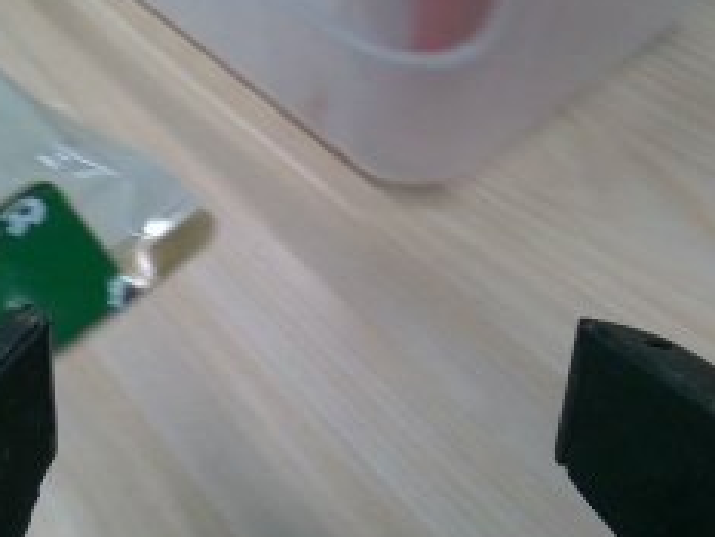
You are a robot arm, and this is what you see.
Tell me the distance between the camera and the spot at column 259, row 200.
It's about 19.2 cm away.
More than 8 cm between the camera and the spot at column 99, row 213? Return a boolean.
true
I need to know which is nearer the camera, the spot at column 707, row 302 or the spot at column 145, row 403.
The closer one is the spot at column 145, row 403.
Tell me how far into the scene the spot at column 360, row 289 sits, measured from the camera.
17.5 cm or so.
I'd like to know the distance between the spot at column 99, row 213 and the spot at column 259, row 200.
I'd say 4.5 cm.
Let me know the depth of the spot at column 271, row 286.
Roughly 17.4 cm from the viewpoint.
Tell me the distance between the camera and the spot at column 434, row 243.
18.4 cm or so.
